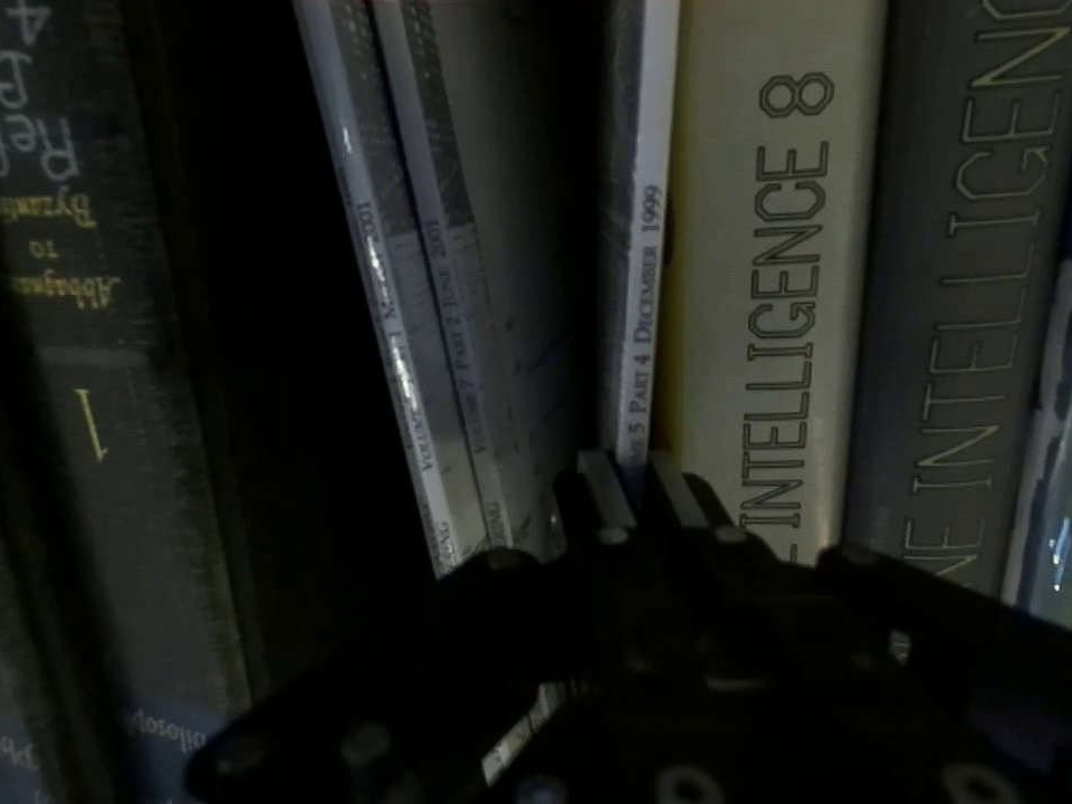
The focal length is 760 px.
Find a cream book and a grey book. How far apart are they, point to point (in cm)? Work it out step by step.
Cream book: at (778, 280), depth ~ 16.9 cm
Grey book: at (968, 280), depth ~ 16.5 cm
Gap across the image ~ 3.9 cm
Depth gap = 16.9 - 16.5 = 0.4 cm
Total distance = sqrt(gap across the image**2 + depth gap**2) = sqrt(3.9**2 + 0.4**2) = 3.9 cm
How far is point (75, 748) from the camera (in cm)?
18.3
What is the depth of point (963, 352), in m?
0.17
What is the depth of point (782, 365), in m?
0.17
